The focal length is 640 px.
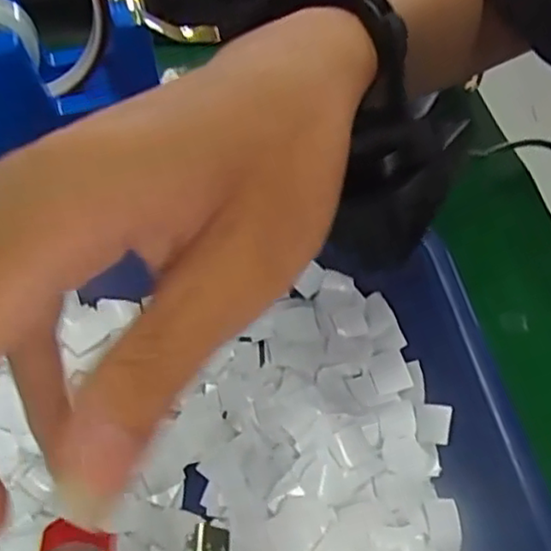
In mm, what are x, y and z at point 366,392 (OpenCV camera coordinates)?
(39, 51, 277)

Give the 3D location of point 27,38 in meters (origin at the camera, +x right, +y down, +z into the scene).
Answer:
(-0.118, -0.111, 0.305)

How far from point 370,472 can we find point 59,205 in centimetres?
17.9

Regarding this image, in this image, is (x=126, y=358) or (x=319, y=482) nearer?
(x=126, y=358)

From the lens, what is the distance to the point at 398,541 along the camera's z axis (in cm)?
23.4

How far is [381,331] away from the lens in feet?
0.962

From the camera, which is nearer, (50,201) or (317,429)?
(50,201)

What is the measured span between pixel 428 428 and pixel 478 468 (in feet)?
0.080

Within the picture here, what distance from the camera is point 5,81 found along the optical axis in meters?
0.301

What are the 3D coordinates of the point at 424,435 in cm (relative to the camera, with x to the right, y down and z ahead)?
(6.0, 6.5, 26.0)

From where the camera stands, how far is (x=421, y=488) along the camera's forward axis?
250 mm

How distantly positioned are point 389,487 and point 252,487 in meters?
0.053

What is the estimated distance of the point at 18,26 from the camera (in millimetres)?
299

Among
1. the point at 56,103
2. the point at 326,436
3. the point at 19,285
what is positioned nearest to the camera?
the point at 19,285

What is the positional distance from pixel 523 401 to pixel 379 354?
0.073m

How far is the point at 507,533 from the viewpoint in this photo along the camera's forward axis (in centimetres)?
23.5

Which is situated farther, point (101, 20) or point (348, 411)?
point (101, 20)

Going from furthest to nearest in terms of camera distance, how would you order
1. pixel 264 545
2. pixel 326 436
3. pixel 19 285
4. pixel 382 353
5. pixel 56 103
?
pixel 56 103 → pixel 382 353 → pixel 326 436 → pixel 264 545 → pixel 19 285

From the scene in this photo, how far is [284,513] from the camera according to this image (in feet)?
0.770

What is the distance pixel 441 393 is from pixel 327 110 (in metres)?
0.147

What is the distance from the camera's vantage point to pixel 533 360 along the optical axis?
305 mm

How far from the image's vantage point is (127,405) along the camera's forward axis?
121mm

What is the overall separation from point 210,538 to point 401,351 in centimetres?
16.6
